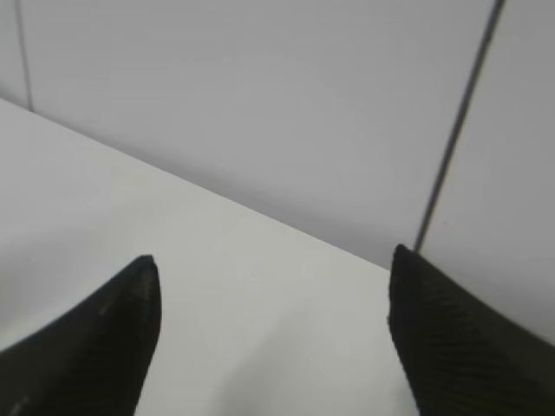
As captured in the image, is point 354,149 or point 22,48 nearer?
point 354,149

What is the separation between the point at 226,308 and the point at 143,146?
229mm

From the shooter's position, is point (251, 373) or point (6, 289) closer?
point (251, 373)

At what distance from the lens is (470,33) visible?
0.221 metres

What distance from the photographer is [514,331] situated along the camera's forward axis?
8.0 centimetres

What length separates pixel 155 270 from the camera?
0.115m

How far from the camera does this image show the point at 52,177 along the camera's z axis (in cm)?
33.7

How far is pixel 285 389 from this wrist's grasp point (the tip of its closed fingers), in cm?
8.3

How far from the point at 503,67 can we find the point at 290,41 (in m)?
0.127

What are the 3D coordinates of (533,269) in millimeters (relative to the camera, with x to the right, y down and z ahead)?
(146, 44, 246)

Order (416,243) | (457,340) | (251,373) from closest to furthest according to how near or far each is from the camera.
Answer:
(457,340), (251,373), (416,243)

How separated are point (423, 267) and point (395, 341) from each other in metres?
0.025

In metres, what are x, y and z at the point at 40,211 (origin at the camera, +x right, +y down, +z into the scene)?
(-0.164, 0.013, 0.294)

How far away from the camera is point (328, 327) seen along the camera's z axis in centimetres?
21.3

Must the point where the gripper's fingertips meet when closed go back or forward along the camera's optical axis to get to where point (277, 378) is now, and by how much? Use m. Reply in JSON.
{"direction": "forward", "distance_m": 0.064}

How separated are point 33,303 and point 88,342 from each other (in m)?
0.168

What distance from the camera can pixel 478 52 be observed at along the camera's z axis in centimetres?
22.2

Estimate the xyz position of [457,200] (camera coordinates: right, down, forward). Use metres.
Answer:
(0.106, 0.005, 0.255)

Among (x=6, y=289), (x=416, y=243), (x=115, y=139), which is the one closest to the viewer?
(x=6, y=289)

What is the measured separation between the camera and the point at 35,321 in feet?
0.677

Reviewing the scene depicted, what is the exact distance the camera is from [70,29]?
39.3 centimetres

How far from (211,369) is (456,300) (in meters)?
0.130

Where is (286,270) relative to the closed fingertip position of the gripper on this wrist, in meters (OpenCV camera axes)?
(0.005, 0.021, 0.129)

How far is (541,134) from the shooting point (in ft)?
0.722

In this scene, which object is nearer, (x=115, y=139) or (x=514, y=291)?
(x=514, y=291)

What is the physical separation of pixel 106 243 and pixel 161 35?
0.567 feet

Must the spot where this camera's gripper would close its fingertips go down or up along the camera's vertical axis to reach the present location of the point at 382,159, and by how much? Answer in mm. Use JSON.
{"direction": "up", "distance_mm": 46}
